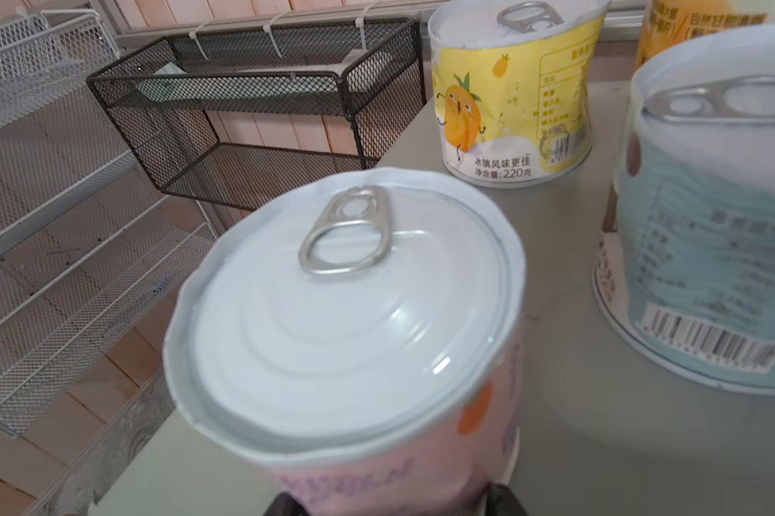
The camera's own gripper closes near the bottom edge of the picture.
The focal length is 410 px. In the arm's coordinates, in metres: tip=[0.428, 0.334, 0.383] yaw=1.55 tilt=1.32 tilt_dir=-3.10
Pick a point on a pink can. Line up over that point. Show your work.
Pink can: at (345, 337)
Where the gripper would land: (379, 513)
Gap right in the picture ~ 0.004 m
Gap up in the picture ~ 0.013 m
Picture right, in the arm's axes = (cos(yaw), sin(yaw)) = (cos(1.55), sin(1.55)) = (0.021, 1.000)
Picture up, in the arm's axes = (-sin(yaw), cos(yaw)) = (-1.000, 0.021)
Move = gap right * picture right + gap up * picture up = 0.004 * (0.021, 1.000) + 0.013 * (-1.000, 0.021) = (-0.013, 0.004) m
Target = tip + move = (0.428, 0.334) + (-0.013, 0.004) = (0.415, 0.338) m
Distance to move = sqrt((-0.013)**2 + 0.004**2) = 0.014 m
Lined up to begin with (within 0.02 m)? 0.014 < 0.02, so yes
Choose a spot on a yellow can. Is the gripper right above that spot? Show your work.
Yellow can: at (515, 33)
Where the gripper would land: (379, 513)
Gap right in the picture ~ 0.066 m
Gap up in the picture ~ 0.144 m
Picture right, in the arm's axes = (cos(yaw), sin(yaw)) = (cos(1.55), sin(1.55)) = (0.021, 1.000)
Picture up, in the arm's axes = (-sin(yaw), cos(yaw)) = (-1.000, 0.021)
Move = gap right * picture right + gap up * picture up = 0.066 * (0.021, 1.000) + 0.144 * (-1.000, 0.021) = (-0.143, 0.069) m
Target = tip + move = (0.428, 0.334) + (-0.143, 0.069) = (0.285, 0.403) m
Distance to move = sqrt((-0.143)**2 + 0.069**2) = 0.159 m
Lined up (within 0.02 m)? 0.159 >= 0.02, so no
